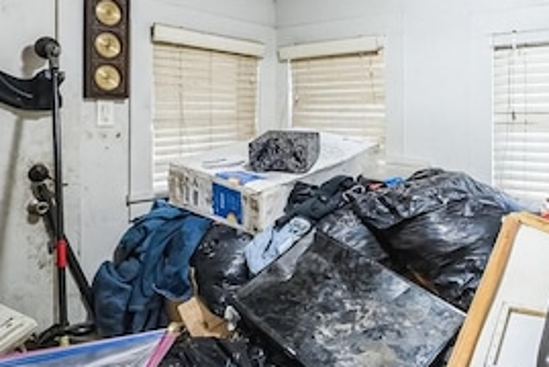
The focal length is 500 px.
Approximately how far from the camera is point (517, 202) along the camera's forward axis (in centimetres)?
246

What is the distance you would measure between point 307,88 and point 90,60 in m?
1.47

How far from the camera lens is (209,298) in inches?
96.7

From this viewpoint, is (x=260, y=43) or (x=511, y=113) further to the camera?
(x=260, y=43)

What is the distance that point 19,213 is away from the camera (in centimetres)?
282

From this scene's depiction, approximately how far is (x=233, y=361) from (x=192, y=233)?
116 cm

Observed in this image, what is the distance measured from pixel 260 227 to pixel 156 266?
62cm

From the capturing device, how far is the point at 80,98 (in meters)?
2.93

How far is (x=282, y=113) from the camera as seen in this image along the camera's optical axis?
12.7 ft

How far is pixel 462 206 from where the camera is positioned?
78.6 inches

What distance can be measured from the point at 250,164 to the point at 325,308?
1317mm

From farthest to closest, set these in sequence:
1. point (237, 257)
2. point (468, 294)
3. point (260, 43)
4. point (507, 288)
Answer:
point (260, 43)
point (237, 257)
point (468, 294)
point (507, 288)

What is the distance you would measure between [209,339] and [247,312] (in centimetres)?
16

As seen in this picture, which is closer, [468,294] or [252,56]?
[468,294]

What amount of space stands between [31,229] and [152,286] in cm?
67

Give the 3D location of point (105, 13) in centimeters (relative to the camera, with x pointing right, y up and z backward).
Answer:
(-91, 97, -291)

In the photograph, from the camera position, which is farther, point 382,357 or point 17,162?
point 17,162

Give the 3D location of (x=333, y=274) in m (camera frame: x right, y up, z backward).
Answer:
(0.26, -0.35, -2.02)

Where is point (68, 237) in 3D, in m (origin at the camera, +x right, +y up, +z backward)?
(-1.04, -0.25, -2.99)

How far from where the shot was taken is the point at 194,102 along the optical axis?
3448 mm

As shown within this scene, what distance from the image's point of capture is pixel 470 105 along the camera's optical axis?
277 cm

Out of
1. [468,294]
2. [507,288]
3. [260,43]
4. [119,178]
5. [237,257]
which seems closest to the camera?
[507,288]

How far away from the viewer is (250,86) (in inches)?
148
